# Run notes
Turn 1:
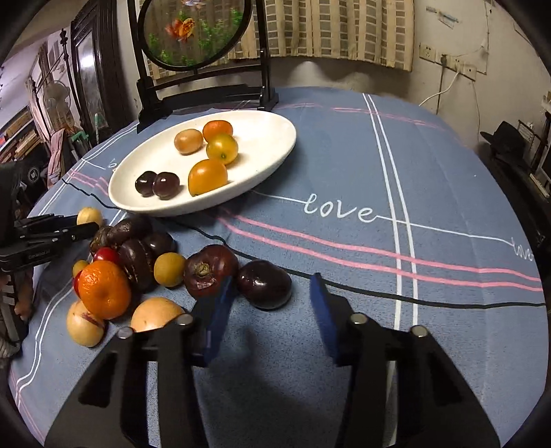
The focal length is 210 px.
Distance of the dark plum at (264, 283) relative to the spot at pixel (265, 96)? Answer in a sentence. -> That's roughly 38.7 cm.
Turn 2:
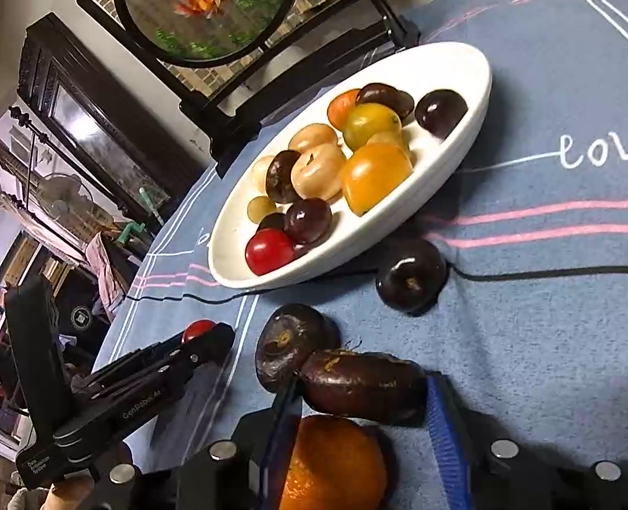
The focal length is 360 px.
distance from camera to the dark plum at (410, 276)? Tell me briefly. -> About 14.3 cm.
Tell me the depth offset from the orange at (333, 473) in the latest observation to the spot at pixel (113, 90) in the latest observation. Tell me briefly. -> 126.3 cm more distance.
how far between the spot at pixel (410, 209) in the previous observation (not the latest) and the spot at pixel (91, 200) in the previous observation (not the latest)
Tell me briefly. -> Best guess: 41.6 cm.
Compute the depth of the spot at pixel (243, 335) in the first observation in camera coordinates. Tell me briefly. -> Around 11.9 cm.
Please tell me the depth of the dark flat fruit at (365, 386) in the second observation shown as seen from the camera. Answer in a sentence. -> The depth is 11.3 cm.
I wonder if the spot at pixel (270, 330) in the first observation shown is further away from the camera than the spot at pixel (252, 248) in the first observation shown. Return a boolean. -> False
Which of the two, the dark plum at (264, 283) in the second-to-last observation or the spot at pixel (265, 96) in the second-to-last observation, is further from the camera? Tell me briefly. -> Farther: the spot at pixel (265, 96) in the second-to-last observation
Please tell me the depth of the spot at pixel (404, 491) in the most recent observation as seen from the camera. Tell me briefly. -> 10.2 cm or so.
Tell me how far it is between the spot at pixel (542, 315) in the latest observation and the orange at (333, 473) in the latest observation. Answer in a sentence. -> It's about 9.2 cm.
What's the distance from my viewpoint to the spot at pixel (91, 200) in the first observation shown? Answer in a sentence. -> That's 23.4 cm.
